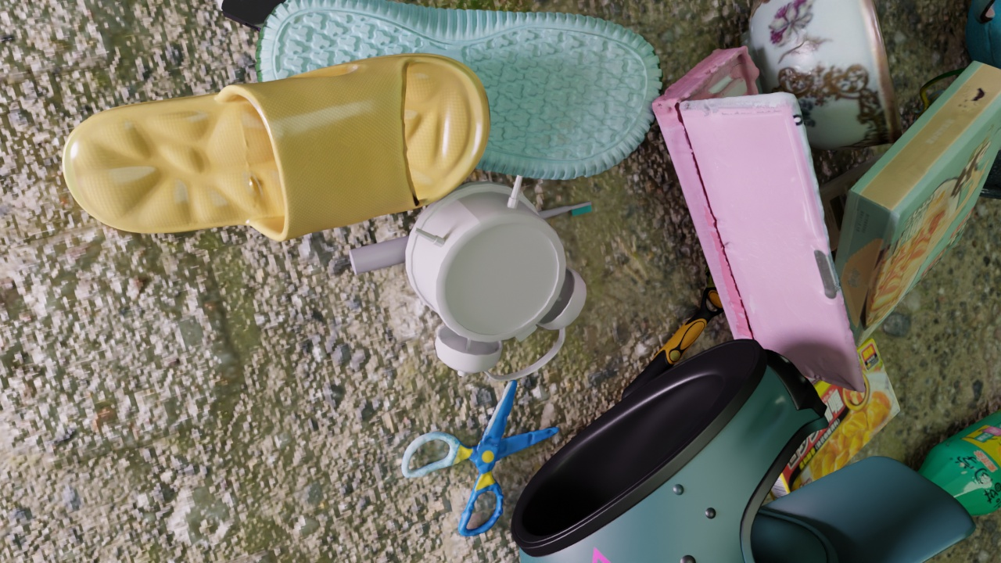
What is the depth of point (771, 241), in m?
0.46
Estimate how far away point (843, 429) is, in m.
0.59
